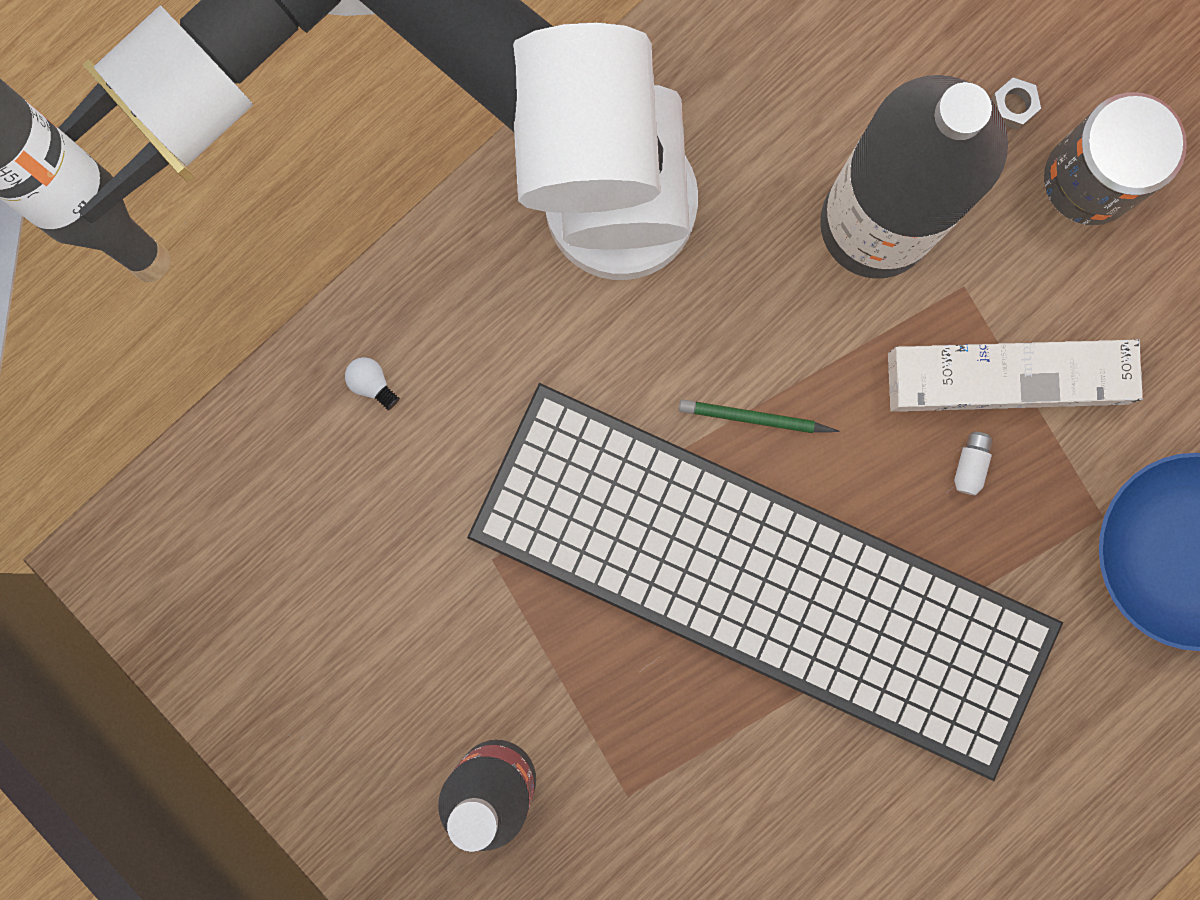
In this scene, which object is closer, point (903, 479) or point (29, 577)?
point (903, 479)

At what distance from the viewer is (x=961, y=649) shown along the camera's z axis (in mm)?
1224

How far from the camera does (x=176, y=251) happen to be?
213.6 cm

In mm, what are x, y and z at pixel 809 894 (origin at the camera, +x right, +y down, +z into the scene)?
(157, 333, 1228)

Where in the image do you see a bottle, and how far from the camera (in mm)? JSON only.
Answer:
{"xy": [64, 188], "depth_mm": 1077}

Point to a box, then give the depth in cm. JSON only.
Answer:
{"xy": [1015, 375], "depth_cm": 121.9}

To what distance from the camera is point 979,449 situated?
1.23 m

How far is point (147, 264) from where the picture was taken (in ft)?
3.92

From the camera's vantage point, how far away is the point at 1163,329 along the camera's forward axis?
4.133ft

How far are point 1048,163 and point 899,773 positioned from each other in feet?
1.57

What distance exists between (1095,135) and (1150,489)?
0.893 ft

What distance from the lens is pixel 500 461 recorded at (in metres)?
1.25

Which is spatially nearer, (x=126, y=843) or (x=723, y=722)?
(x=126, y=843)

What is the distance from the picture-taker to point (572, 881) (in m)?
1.23

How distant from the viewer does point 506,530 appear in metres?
1.23

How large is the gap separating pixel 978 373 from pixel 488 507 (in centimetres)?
37.9

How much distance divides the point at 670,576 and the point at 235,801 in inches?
16.16

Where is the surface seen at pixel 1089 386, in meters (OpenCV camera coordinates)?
(0.364, -0.047, 1.219)

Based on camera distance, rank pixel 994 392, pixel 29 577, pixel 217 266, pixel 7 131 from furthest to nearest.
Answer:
1. pixel 217 266
2. pixel 29 577
3. pixel 994 392
4. pixel 7 131
